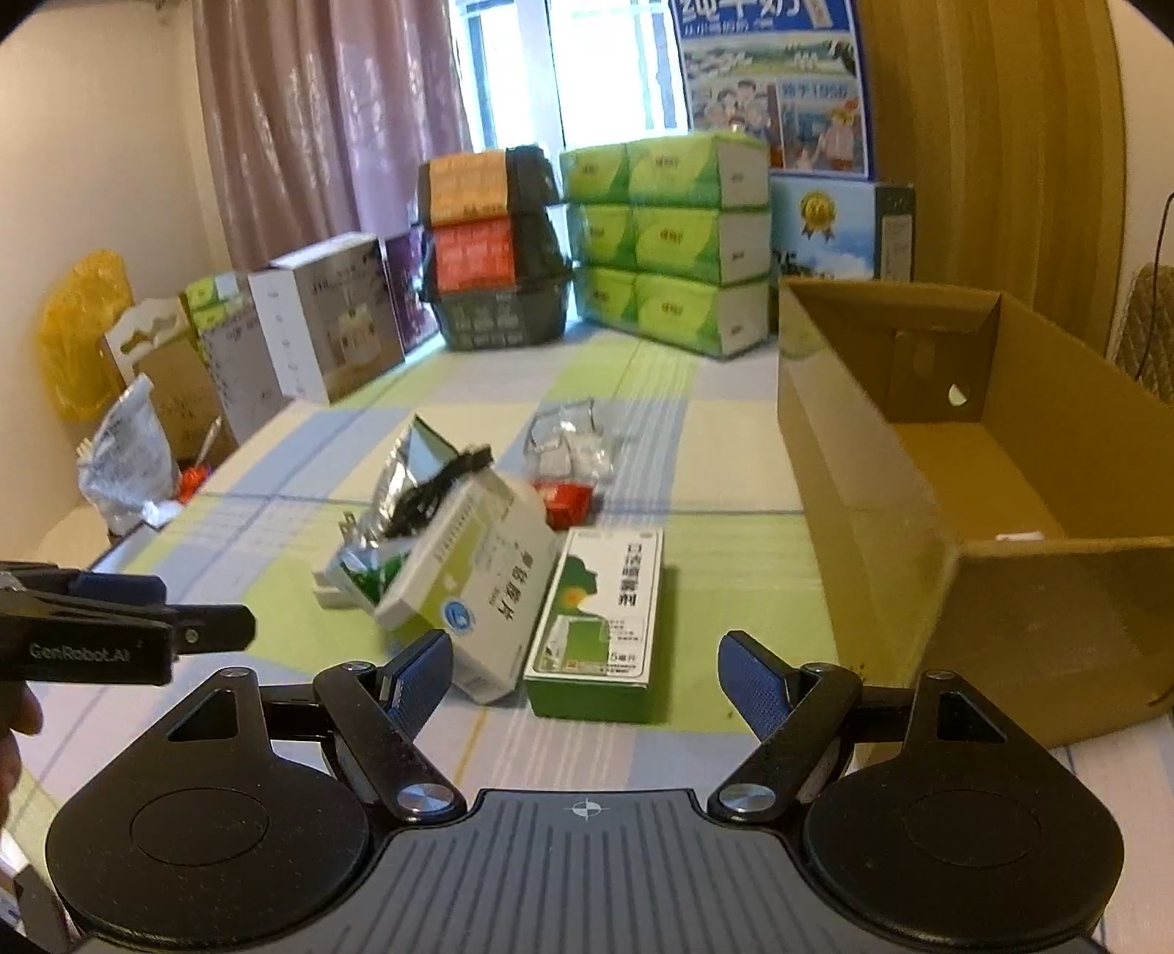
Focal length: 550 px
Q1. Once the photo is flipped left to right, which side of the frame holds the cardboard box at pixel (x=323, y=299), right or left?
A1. Right

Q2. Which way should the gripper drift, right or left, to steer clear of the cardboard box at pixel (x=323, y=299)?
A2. Right

